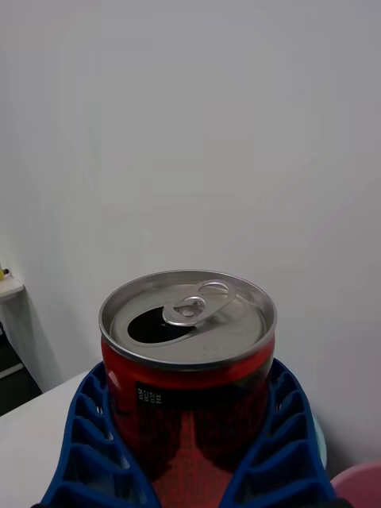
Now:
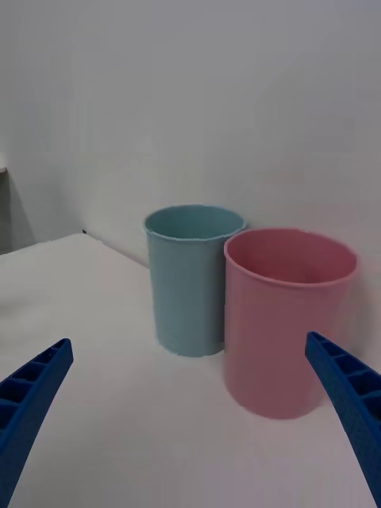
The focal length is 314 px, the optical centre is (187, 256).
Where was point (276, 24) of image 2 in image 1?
[320, 120]
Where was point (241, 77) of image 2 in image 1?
[272, 199]
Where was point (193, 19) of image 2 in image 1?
[187, 128]
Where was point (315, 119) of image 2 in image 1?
out of view
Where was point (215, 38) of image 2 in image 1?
[222, 149]
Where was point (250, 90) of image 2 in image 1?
[290, 218]
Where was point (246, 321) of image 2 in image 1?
out of view
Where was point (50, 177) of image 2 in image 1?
[60, 300]
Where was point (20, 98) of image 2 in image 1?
[26, 221]
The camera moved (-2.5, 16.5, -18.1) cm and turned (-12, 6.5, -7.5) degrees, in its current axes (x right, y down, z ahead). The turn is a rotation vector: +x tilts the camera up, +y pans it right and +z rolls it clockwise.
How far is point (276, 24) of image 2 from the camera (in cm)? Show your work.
Same point in image 1: (320, 120)
Lens distortion: too large to triangulate
Depth by eye ≈ 40.8 cm
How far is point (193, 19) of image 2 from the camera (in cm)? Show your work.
Same point in image 1: (187, 128)
Lens distortion: too large to triangulate
Depth by eye ≈ 49.8 cm
